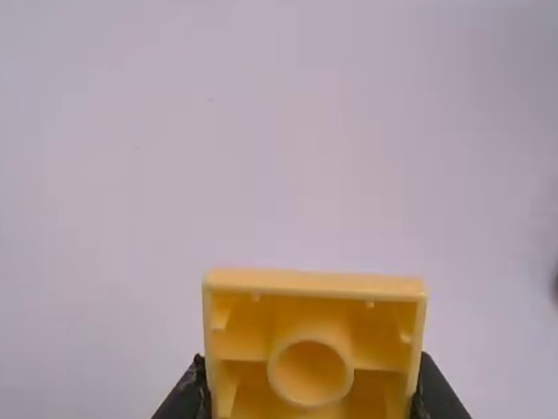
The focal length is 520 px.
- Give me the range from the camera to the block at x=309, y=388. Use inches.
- Around 3 inches
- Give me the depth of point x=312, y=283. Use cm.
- Around 8 centimeters
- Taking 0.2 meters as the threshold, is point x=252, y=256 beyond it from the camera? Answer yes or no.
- Yes
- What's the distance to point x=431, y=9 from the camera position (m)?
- Around 0.38 meters
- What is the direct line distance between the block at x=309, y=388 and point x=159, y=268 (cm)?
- Around 20 centimeters
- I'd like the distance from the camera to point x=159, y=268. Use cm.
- Around 26 centimeters
